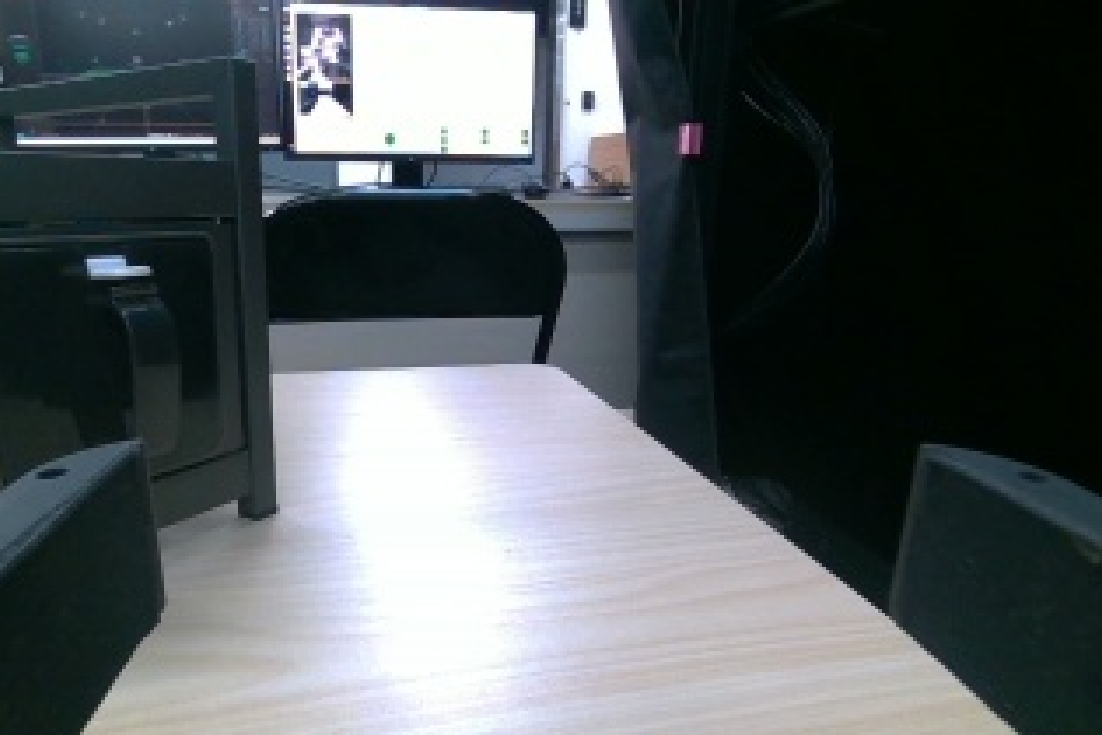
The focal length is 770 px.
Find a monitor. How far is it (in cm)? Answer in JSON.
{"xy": [414, 78], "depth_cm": 182.5}
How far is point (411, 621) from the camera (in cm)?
27.3
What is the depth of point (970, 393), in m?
1.109
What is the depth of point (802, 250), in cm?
128.6
